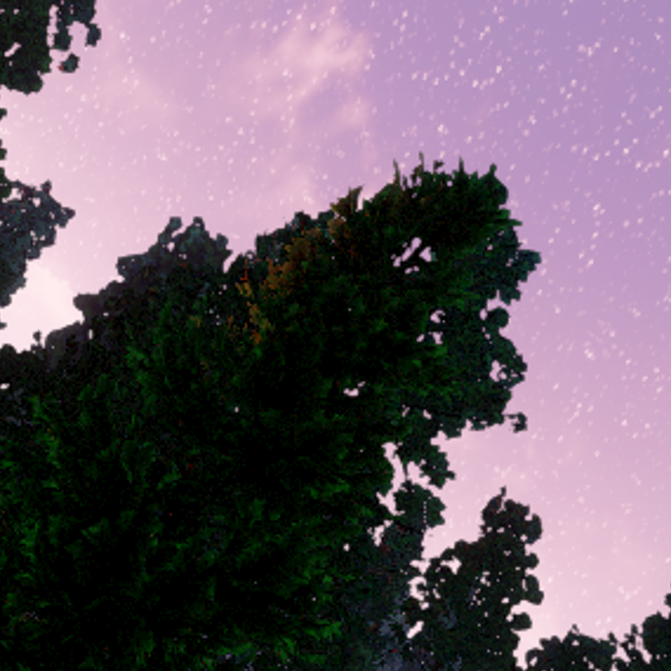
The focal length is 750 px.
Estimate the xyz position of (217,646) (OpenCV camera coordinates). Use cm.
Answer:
(-170, 433, 1041)

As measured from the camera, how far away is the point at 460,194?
16.6 meters

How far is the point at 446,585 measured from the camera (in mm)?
60306

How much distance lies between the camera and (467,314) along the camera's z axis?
60349 millimetres

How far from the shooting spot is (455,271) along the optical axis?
16130mm

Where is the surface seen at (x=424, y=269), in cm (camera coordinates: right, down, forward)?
(185, -149, 1718)

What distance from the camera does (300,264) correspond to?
1454 centimetres

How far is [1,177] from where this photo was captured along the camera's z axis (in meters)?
63.9

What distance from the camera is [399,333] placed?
44.9ft

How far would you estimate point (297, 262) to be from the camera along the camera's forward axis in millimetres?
14553

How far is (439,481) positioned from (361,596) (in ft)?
33.6

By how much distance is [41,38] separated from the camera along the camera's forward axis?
2538 inches

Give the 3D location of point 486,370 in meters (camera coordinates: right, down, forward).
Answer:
(11.50, 2.74, 62.56)
